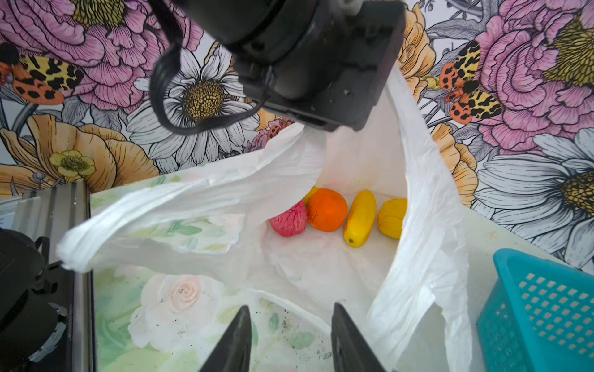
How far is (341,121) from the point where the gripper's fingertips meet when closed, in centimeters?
10.2

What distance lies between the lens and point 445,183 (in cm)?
17.4

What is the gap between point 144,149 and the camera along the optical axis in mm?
481

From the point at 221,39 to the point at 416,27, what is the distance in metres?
0.623

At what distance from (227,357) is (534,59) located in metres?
0.629

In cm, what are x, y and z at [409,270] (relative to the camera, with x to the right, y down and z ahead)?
(8.5, 5.0, 15.0)

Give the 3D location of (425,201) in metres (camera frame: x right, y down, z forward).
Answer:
(0.104, 0.003, 0.161)

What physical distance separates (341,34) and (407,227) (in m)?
0.127

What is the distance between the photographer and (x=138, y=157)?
481mm

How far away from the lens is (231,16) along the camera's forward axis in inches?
3.26

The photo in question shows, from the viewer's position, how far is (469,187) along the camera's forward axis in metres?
0.514

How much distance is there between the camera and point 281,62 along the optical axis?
103 millimetres

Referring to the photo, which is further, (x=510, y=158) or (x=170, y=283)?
(x=510, y=158)

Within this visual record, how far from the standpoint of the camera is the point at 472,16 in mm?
428

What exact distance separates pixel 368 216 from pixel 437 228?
225 millimetres

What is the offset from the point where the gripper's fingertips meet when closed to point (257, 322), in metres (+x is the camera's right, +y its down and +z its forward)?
(-0.043, 0.104, 0.180)

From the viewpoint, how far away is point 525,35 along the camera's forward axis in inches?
15.03

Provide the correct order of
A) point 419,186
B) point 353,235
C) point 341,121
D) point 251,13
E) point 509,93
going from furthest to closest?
point 509,93 → point 353,235 → point 419,186 → point 341,121 → point 251,13

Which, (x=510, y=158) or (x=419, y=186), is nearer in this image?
(x=419, y=186)

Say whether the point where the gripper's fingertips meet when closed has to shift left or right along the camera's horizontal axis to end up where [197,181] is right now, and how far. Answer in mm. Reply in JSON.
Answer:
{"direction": "left", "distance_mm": 48}

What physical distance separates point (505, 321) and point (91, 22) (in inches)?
27.51

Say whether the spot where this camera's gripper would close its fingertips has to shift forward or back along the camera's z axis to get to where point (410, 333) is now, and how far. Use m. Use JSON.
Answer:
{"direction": "forward", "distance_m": 0.048}

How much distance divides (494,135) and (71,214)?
0.860 meters

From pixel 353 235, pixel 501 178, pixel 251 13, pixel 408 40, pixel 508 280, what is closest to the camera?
pixel 251 13

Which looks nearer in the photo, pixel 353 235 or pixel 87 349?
pixel 87 349

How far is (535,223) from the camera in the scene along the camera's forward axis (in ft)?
1.441

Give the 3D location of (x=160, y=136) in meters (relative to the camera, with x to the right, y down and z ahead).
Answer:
(-0.307, -0.132, 0.487)
